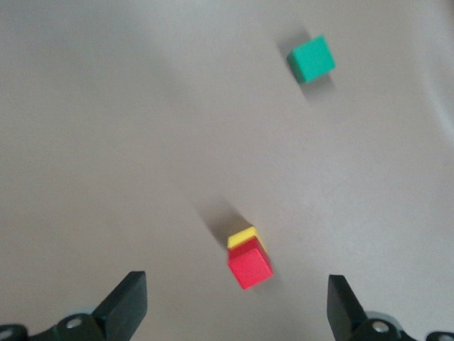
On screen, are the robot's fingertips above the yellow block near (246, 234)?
No.
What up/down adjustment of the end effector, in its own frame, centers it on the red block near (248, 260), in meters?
The up/down offset of the red block near (248, 260) from the tool axis, in gripper coordinates, is 0.08 m down.
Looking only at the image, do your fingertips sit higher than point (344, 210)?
No.
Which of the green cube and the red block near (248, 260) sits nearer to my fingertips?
The red block is nearest.
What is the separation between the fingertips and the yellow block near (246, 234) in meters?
roughly 0.34 m
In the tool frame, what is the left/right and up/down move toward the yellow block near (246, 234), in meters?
Go 0.01 m to the left and 0.06 m down.
